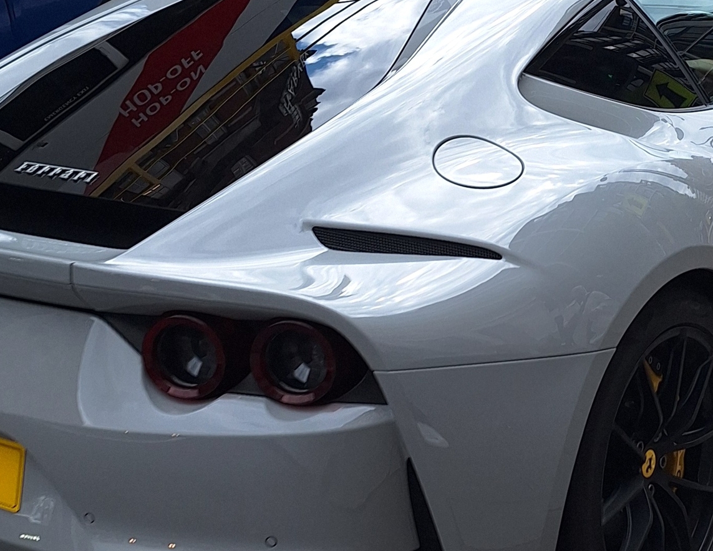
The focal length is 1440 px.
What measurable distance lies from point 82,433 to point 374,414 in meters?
0.48

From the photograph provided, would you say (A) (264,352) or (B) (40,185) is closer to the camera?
(A) (264,352)

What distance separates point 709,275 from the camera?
9.72ft

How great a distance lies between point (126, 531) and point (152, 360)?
0.28m

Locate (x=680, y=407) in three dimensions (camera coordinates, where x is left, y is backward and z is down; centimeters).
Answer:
(-67, -293, 27)

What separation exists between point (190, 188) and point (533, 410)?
2.39 ft

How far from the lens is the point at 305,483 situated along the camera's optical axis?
2.32 metres

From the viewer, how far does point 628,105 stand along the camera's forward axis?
3.03 metres

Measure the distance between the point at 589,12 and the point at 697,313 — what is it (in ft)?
2.37

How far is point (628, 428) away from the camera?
9.16ft

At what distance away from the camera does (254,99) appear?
2873 mm

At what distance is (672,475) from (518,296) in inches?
28.4

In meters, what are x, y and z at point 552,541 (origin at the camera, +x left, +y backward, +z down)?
(-0.35, -2.57, 0.48)

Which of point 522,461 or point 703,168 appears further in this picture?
point 703,168

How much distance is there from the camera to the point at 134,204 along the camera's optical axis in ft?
8.63

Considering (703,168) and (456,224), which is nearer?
(456,224)

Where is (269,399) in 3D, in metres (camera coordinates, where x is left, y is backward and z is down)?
(0.14, -2.34, 0.20)

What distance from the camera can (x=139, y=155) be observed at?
9.23 feet

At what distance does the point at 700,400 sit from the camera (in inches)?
117

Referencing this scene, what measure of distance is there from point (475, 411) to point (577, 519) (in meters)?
0.36

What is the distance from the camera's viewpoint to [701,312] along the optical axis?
9.53 feet
